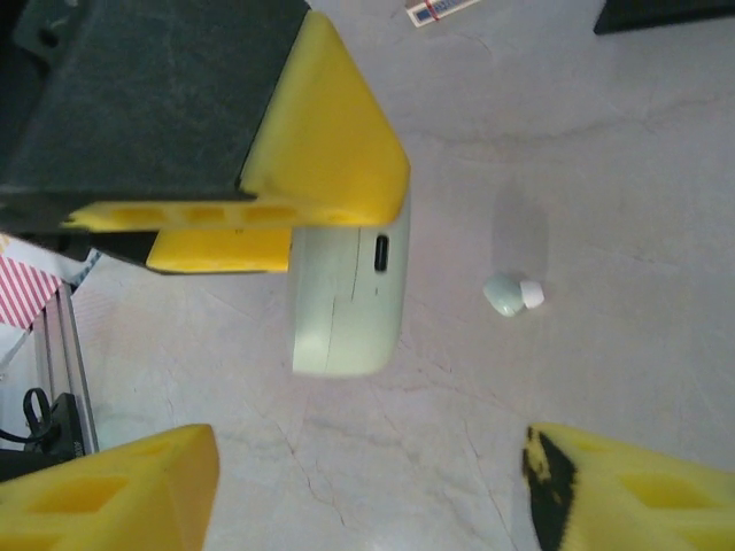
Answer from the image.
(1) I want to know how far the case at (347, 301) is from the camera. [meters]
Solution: Approximately 0.10 m.
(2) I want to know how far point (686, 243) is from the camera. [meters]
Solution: Approximately 0.18 m.
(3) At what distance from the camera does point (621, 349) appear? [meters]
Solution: Approximately 0.18 m.
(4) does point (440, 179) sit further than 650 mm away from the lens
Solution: No.
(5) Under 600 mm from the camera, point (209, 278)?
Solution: Yes.
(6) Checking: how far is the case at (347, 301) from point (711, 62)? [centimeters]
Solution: Approximately 22 cm.
